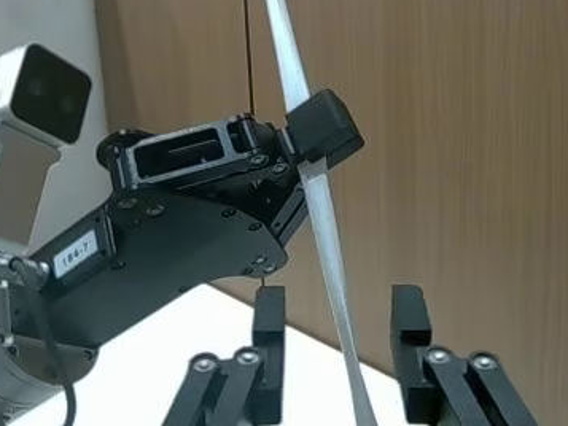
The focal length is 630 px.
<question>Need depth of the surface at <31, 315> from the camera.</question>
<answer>~8.9 inches.</answer>
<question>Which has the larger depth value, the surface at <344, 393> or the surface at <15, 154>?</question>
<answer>The surface at <344, 393>.</answer>
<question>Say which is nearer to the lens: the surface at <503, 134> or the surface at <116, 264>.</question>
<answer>The surface at <116, 264>.</answer>
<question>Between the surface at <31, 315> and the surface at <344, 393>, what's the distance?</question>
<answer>~15.2 inches.</answer>
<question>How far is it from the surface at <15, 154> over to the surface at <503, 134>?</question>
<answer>~12.3 inches.</answer>
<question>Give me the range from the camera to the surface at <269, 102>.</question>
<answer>~24.6 inches.</answer>
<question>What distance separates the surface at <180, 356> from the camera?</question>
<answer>~25.3 inches.</answer>
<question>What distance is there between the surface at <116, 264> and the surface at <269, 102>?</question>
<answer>~16.9 inches.</answer>
